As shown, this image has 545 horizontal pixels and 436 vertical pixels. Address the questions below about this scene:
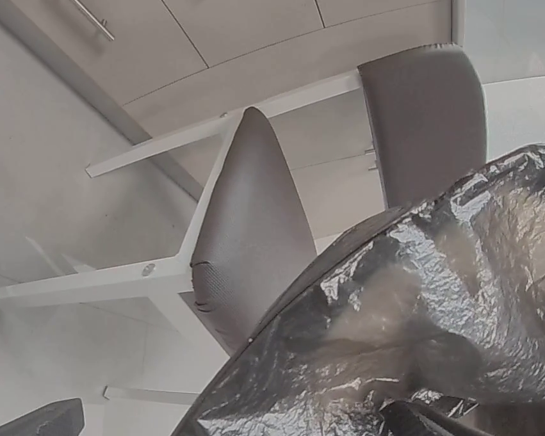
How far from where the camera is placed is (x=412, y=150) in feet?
1.818

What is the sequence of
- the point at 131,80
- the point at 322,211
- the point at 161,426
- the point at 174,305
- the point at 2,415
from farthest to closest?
the point at 322,211 → the point at 161,426 → the point at 131,80 → the point at 2,415 → the point at 174,305

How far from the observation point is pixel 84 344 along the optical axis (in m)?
0.582

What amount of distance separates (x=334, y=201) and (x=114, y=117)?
0.682m

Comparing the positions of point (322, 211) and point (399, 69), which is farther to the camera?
point (322, 211)

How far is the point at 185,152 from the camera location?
2.687 feet

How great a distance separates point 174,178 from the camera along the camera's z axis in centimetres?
99.2

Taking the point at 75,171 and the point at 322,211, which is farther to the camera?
the point at 322,211

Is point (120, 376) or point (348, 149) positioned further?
point (348, 149)

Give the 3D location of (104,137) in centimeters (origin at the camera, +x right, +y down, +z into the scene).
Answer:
(-41.0, -20.5, 74.9)

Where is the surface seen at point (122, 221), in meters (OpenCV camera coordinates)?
(-0.367, 0.006, 0.760)

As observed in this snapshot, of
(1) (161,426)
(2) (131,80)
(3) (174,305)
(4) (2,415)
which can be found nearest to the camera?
(3) (174,305)

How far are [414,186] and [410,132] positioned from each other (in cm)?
11.0

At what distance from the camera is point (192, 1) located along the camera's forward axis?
47.4 centimetres

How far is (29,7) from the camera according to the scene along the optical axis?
1.392 ft

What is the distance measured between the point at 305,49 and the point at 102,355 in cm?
74.0

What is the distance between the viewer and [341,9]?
0.496m

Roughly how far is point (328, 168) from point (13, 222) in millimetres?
746

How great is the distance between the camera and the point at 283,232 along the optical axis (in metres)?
0.455

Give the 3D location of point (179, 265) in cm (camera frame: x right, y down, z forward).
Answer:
(-8.1, 4.1, 28.2)

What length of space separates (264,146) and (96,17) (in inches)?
14.76

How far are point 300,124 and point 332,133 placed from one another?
0.082m

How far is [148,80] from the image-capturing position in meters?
0.608
